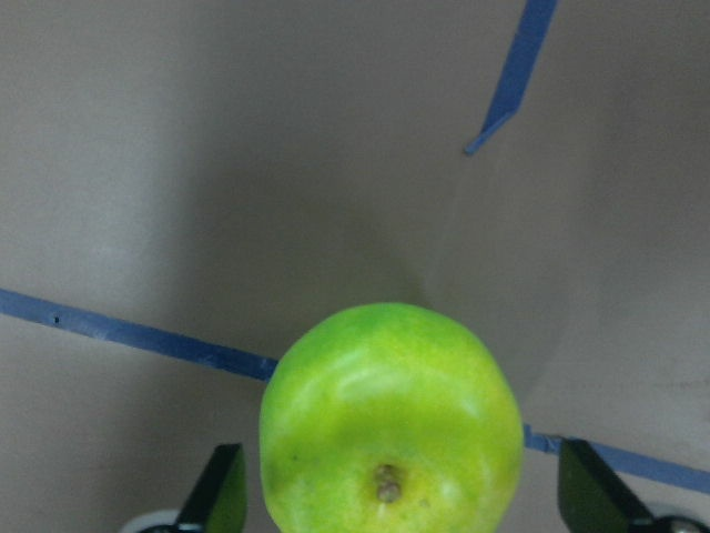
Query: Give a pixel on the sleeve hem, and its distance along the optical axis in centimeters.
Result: No sleeve hem in view, so I can't say.
Query: Can you see an apple? Write 1 for yes and 0 for no.
Result: 1
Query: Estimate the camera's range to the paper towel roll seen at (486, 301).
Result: This photo doesn't show any paper towel roll.
